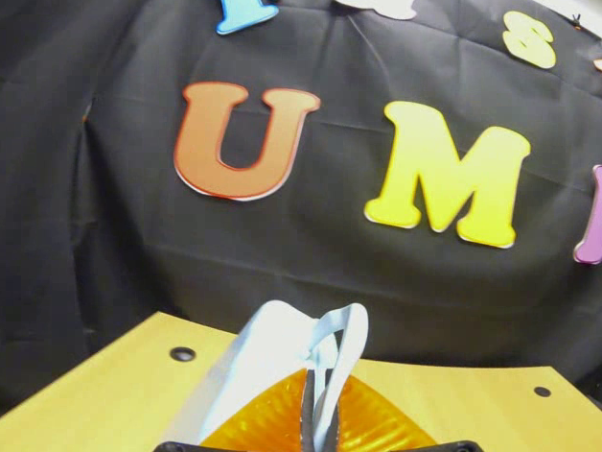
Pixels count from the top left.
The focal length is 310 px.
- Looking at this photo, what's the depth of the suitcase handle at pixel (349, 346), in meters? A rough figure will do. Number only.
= 0.12
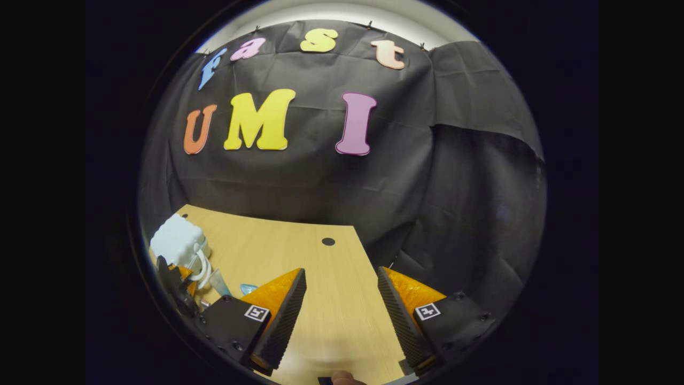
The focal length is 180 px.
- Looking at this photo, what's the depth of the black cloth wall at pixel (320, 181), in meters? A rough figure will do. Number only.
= 0.73
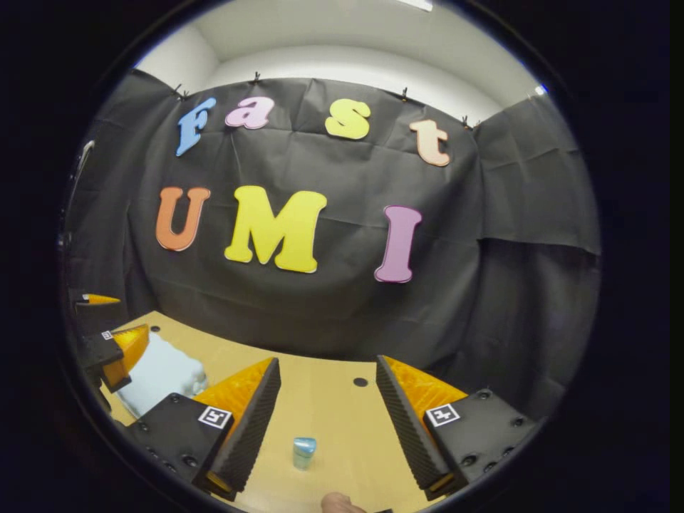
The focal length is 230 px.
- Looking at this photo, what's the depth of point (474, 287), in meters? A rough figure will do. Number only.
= 0.88
